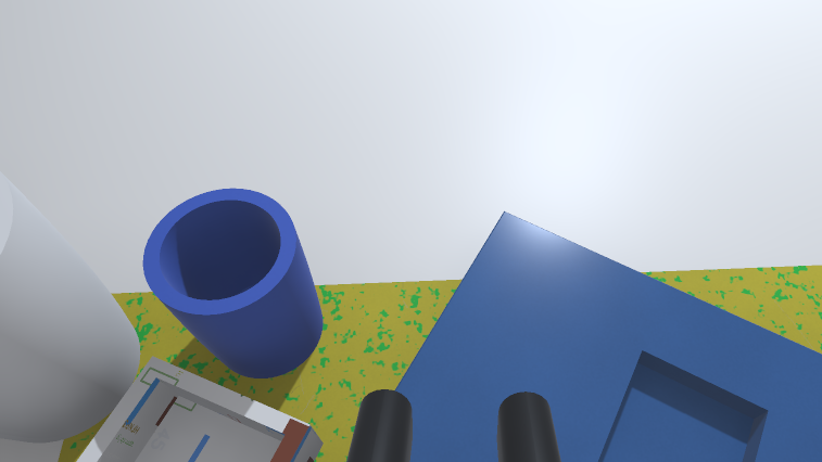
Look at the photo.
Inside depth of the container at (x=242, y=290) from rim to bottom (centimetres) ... 4
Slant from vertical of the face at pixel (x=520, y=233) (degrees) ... 90
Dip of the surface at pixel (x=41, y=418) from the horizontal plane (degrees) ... 85
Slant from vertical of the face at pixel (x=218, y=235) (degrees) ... 1
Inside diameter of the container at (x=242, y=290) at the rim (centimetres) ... 3
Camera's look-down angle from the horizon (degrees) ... 57
